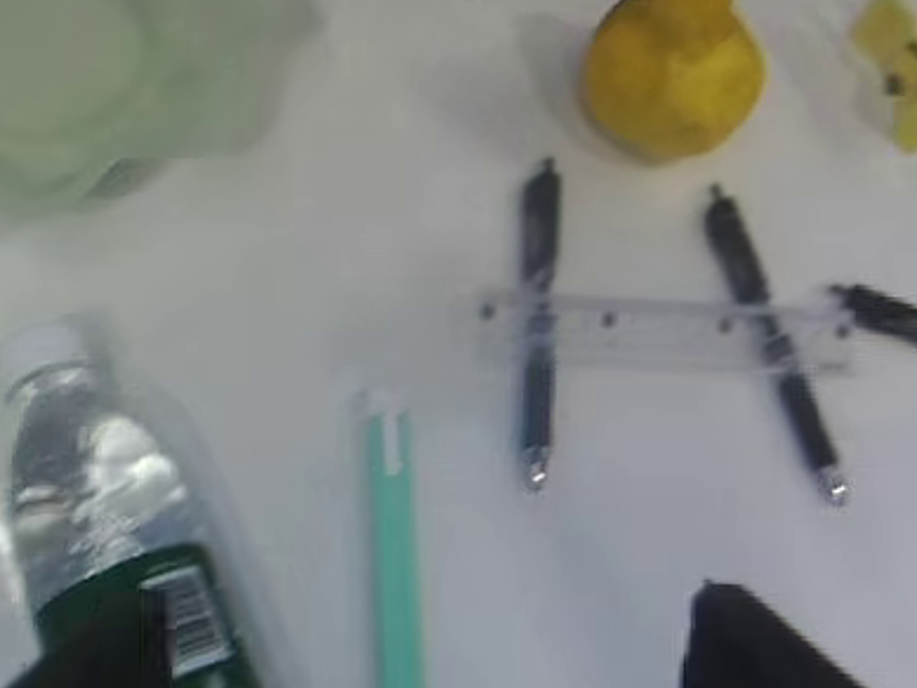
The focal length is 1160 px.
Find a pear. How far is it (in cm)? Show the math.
Pixel: (673, 57)
Endpoints: (605, 136), (737, 5)
Span in pixels = √((737 − 605)² + (136 − 5)²) = 186 px
True span ≈ 7.3 cm
Distance from the camera = focal length × true span ÷ span in pixels = 1160 × 7.3 ÷ 186 = 45.5 cm
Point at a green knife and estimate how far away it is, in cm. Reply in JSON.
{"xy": [394, 564], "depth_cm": 42.4}
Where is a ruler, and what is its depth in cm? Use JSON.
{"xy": [663, 331], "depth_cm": 47.6}
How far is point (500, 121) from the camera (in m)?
0.512
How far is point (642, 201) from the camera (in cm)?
50.5
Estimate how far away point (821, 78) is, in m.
0.544
